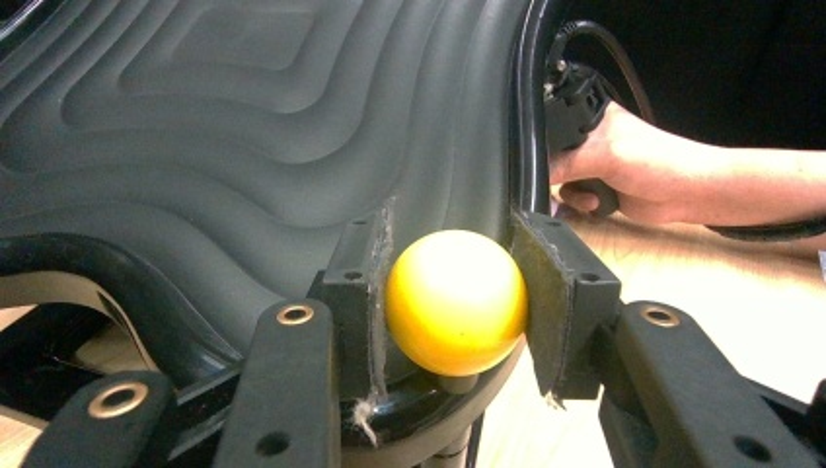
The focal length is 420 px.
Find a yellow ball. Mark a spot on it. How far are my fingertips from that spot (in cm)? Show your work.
Where the fingertips would meet: pixel (449, 262), depth ≈ 11.4 cm
Yellow ball: pixel (458, 301), depth ≈ 8.9 cm
Ahead = object depth − fingertip depth = 8.9 − 11.4 = -2.5 cm
Right of the fingertips ≈ 0.0 cm
Down from the fingertips ≈ 0.6 cm
Straight-line distance = √(ahead² + right² + down²) = √((-2.5)² + 0.0² + 0.6²) = 2.6 cm
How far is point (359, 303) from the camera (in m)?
0.076
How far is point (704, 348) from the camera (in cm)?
6.3
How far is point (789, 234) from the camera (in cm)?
29.4
